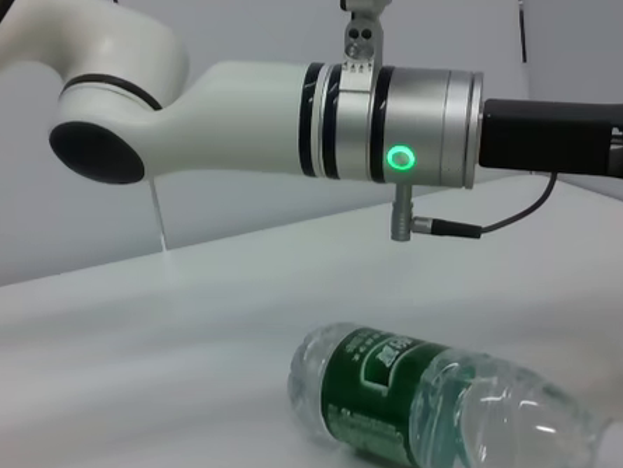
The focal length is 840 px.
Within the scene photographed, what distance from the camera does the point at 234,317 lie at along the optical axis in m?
0.637

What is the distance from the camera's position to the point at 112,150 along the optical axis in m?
0.428

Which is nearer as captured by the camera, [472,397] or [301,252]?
[472,397]

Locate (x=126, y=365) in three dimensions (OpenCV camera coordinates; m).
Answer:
(-0.126, 0.089, 0.579)

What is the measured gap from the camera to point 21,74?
759 millimetres

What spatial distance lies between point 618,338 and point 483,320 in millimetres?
86

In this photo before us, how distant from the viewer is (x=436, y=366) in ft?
1.271

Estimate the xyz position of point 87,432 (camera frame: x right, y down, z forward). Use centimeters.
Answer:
(-13.0, 11.5, 49.7)

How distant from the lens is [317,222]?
2.784 feet

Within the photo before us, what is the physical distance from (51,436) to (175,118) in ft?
0.692

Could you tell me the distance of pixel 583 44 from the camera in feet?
2.549

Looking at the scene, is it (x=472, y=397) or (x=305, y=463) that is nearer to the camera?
(x=472, y=397)

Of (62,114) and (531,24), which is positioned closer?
(62,114)

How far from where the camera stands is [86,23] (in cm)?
44.4

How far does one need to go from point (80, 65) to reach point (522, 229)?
17.11 inches

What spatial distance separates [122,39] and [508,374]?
25.7cm

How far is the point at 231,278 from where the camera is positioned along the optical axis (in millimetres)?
721

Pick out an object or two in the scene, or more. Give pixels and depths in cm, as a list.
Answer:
- bottle (455, 419): 37.0 cm
